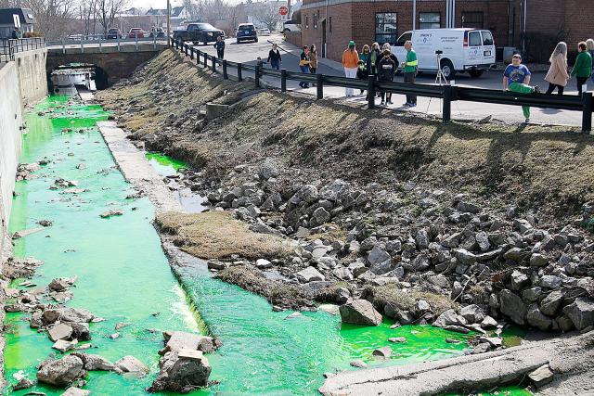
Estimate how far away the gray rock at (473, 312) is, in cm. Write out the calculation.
Edges: (459, 314), (485, 314)
Real span ≈ 37.6 cm
Span in the image = 485 - 459 = 26 px
Focal length ≈ 760 px
Distance from the camera = focal length · real span / span in the image = 760 · 37.6 / 26 = 1099.1 cm
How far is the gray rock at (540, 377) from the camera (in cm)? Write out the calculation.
Edges: (531, 382), (552, 370)
Real span ≈ 28.2 cm
Span in the image = √((552 - 531)² + (382 - 370)²) = 24 px
Distance from the camera = focal length · real span / span in the image = 760 · 28.2 / 24 = 893.0 cm
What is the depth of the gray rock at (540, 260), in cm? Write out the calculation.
Edges: (529, 260), (548, 260)
Real span ≈ 27.9 cm
Span in the image = 548 - 529 = 19 px
Distance from the camera = focal length · real span / span in the image = 760 · 27.9 / 19 = 1116.0 cm
